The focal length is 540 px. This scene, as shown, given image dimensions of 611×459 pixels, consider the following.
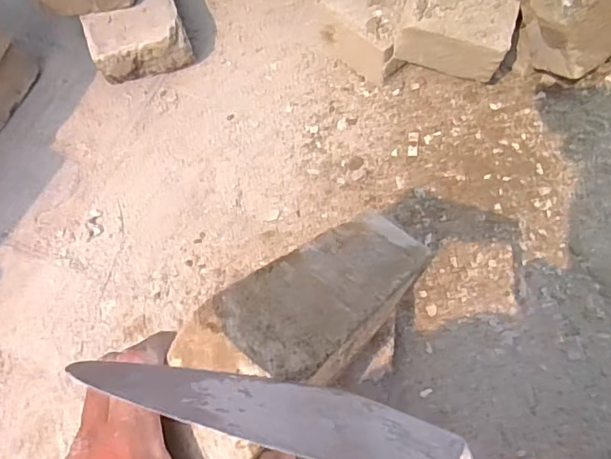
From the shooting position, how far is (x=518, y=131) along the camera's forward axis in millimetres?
573

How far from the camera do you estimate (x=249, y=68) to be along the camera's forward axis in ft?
2.08

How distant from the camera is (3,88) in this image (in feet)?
1.95

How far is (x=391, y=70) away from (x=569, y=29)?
19.0 centimetres

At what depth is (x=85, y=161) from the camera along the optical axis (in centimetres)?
59.9

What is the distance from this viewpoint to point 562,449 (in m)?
0.47

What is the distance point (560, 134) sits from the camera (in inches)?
22.32

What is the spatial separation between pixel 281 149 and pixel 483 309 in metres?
0.27

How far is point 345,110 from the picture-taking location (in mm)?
601

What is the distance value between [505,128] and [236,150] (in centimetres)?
29.6

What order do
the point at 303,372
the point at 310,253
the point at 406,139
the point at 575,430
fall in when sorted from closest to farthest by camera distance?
the point at 303,372, the point at 310,253, the point at 575,430, the point at 406,139

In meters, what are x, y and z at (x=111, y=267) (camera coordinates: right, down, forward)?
(-0.197, 0.038, 0.563)

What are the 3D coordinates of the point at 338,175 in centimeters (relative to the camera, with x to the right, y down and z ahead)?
(3.6, -5.8, 57.6)

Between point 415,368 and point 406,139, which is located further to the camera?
point 406,139

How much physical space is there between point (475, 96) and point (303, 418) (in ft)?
1.62

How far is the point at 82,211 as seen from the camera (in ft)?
1.91

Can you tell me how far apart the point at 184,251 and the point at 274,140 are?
15.5cm

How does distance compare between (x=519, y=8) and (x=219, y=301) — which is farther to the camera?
(x=519, y=8)

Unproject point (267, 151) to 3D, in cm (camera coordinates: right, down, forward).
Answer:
(-4.2, -8.7, 59.8)

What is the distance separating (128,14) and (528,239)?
0.48 meters

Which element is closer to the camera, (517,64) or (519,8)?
(519,8)

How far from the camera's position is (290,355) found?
247 millimetres

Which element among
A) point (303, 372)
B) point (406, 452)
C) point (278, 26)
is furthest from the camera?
point (278, 26)
